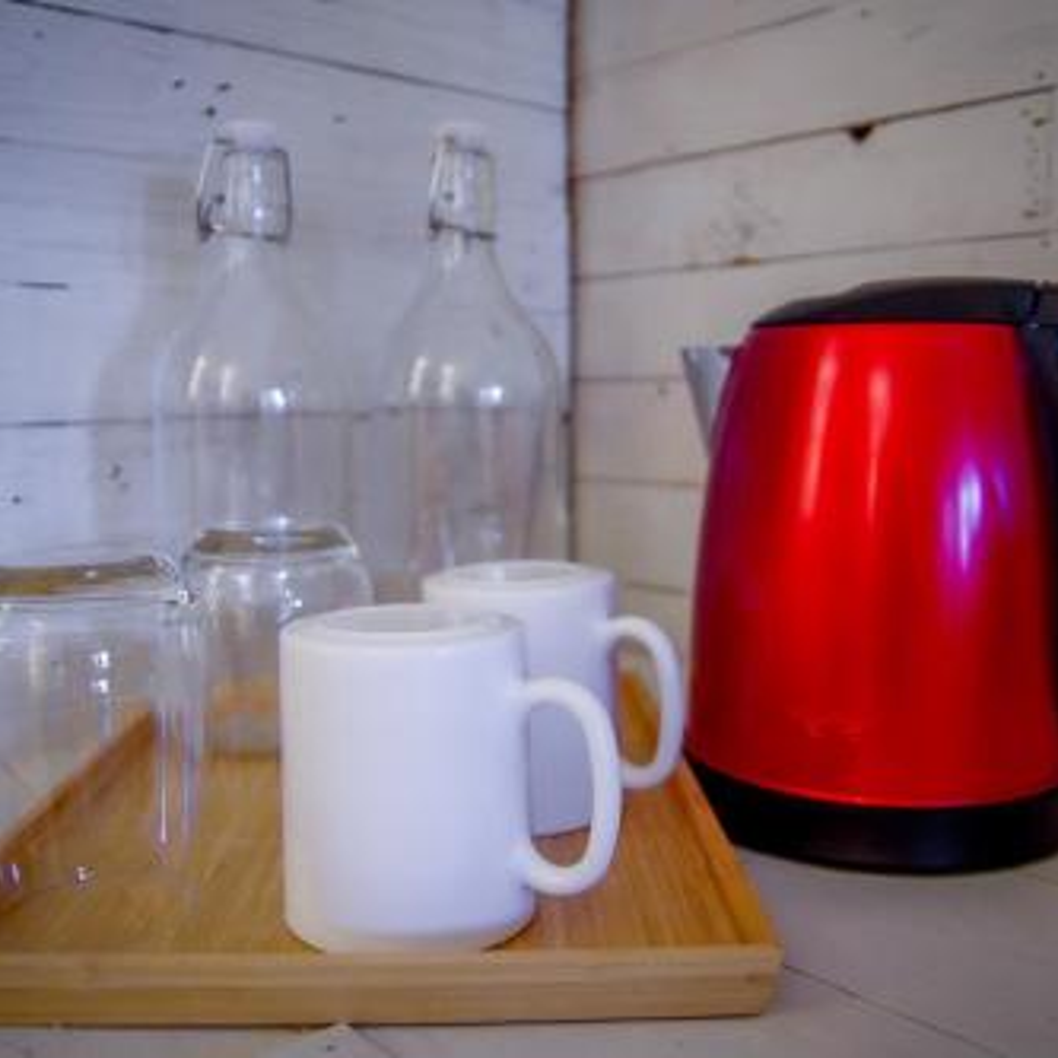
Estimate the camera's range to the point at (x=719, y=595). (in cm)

53.2

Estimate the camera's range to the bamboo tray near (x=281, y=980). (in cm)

40.6

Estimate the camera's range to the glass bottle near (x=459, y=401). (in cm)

75.2

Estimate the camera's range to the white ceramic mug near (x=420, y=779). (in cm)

41.5

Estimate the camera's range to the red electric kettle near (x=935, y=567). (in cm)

48.8

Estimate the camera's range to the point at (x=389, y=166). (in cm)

74.6

